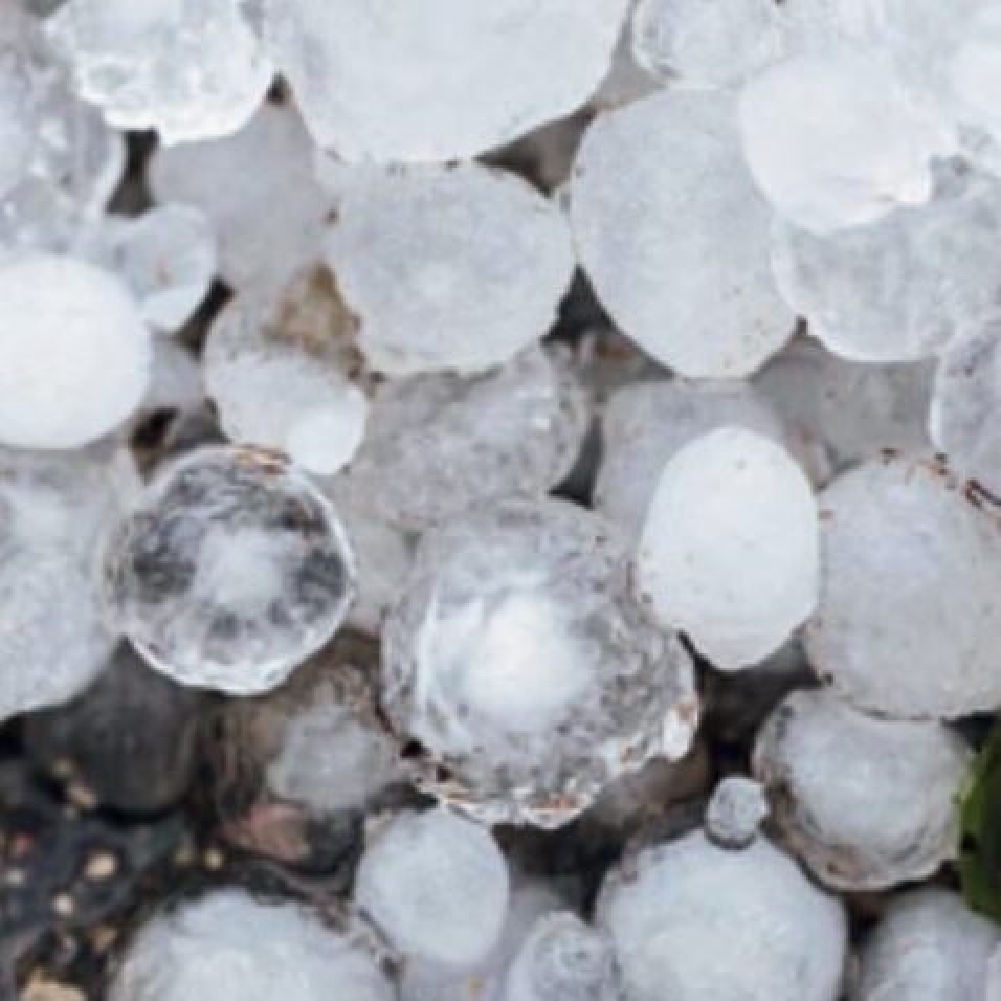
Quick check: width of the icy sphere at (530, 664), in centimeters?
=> 3.0
